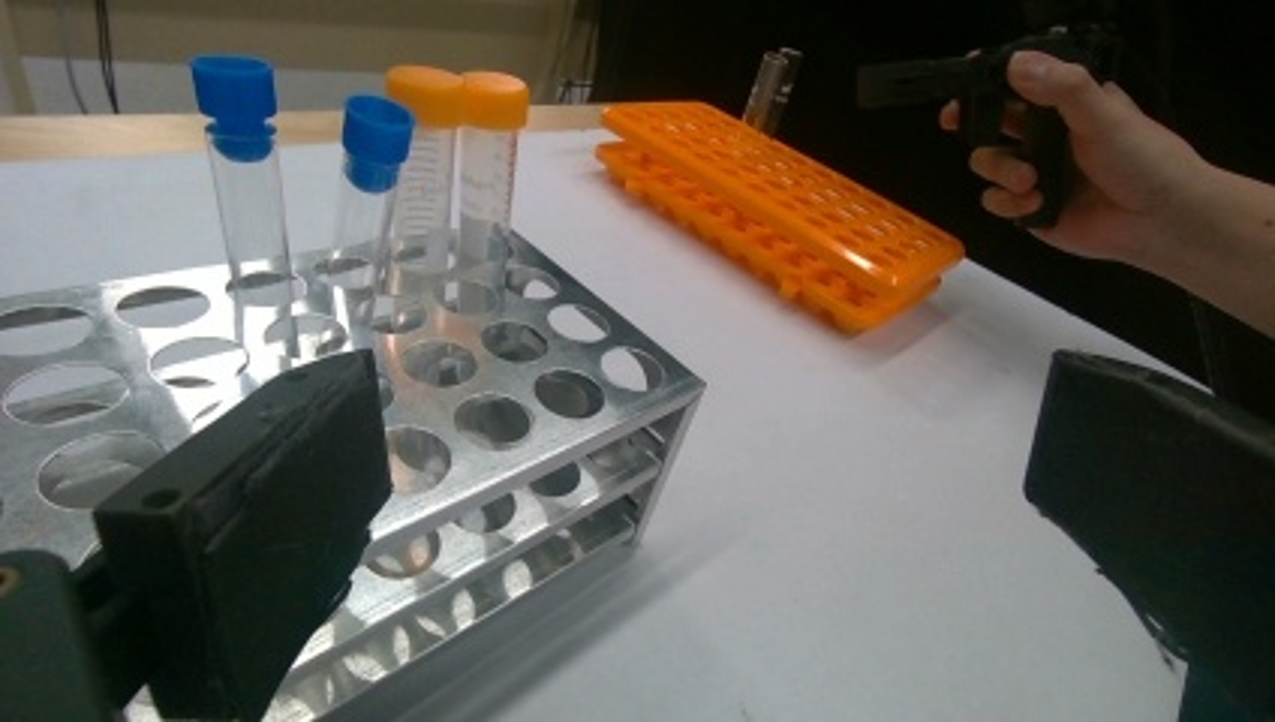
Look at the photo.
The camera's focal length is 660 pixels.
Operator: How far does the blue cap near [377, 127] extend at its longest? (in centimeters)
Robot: approximately 2.2 cm
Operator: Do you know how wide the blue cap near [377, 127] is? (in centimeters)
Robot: approximately 1.5 cm
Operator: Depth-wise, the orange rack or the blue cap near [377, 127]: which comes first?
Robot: the blue cap
